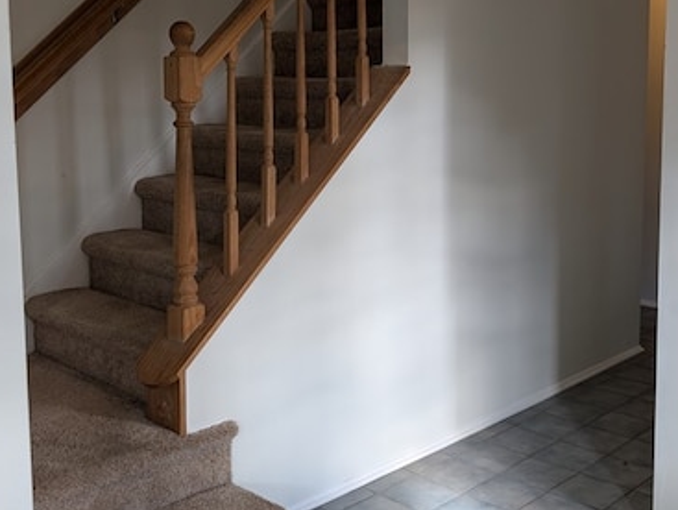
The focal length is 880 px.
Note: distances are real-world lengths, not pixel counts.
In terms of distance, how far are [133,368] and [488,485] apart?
4.18ft

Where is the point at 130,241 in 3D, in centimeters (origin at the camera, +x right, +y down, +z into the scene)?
(-75, -5, 321)

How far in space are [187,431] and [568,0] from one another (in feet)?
7.79

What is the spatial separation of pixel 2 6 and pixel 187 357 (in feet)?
4.36

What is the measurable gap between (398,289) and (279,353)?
1.84 feet

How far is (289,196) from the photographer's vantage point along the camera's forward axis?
278 centimetres

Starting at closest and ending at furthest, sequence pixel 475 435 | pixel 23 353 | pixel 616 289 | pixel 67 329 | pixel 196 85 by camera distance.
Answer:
pixel 23 353 < pixel 196 85 < pixel 67 329 < pixel 475 435 < pixel 616 289

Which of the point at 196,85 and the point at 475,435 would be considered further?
the point at 475,435

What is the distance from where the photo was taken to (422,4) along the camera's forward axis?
303 cm

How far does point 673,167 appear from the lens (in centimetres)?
249

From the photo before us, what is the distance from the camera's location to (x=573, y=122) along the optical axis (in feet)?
12.4

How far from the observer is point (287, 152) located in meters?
3.09

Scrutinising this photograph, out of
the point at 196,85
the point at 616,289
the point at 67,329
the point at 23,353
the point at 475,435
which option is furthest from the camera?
the point at 616,289

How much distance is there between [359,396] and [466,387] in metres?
0.60

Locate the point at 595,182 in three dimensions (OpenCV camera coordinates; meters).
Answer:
(1.18, -0.33, 3.97)

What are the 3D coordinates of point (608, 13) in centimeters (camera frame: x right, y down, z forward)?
(123, -110, 387)

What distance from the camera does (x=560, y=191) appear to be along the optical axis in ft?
12.4

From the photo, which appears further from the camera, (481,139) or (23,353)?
(481,139)

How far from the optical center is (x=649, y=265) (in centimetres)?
524

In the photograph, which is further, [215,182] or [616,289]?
[616,289]

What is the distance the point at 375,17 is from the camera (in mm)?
3702

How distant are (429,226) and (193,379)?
1089mm

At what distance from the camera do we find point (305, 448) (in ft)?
9.58
